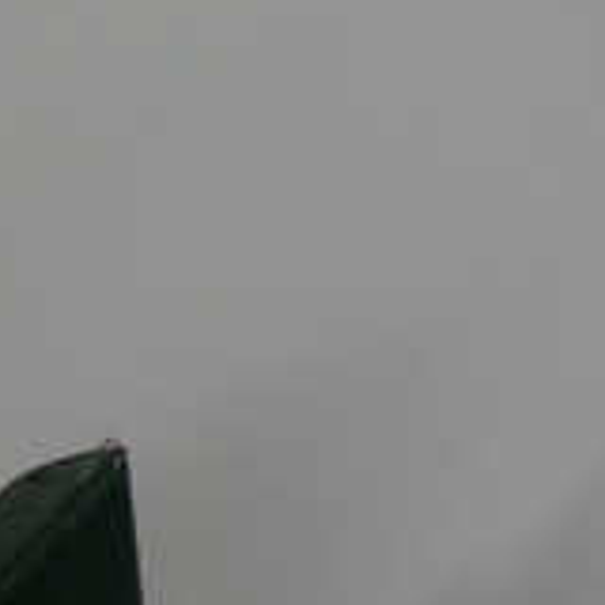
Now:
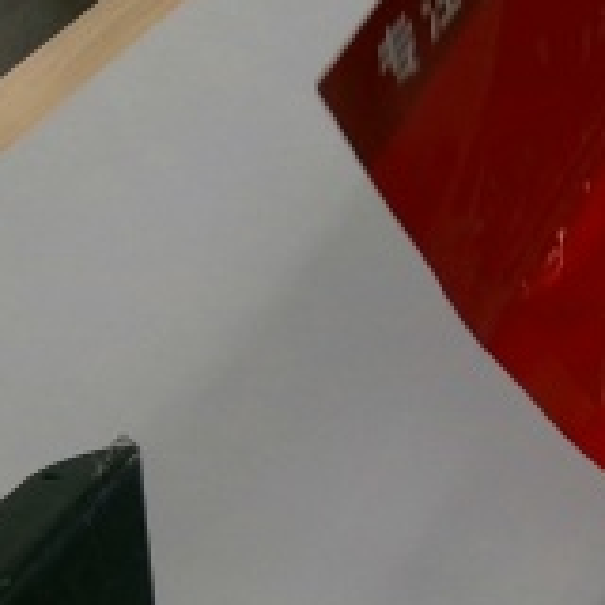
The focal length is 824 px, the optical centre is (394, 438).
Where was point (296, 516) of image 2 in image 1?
[429, 141]
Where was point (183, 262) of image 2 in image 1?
out of view
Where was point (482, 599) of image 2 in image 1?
out of view
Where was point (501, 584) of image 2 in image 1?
out of view
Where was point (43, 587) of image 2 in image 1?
on the gripper
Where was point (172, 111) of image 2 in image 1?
out of view
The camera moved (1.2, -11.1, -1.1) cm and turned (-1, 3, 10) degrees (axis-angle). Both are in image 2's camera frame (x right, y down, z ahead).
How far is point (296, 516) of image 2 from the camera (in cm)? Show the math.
Same point in image 1: (429, 141)
Lens distortion: small
With the camera's turn undone = (429, 141) rotated by (1, -3, -10) degrees = (332, 127)
Disparity in y = 127 - 516 = -389 px
Pixels from centre = 127 - 438 = -311 px
Depth = (focal length * move down - pixels from centre * move ahead) / disparity = (824 * (-11.1) - (-311) * (-1.1)) / (-389) = (-9146.4 - 342.1) / (-389) = -9488.5 / (-389) = 24.4 cm
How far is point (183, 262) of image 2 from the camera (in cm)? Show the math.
Same point in image 1: out of view, so can't triangulate
Estimated depth ~ 31.0 cm
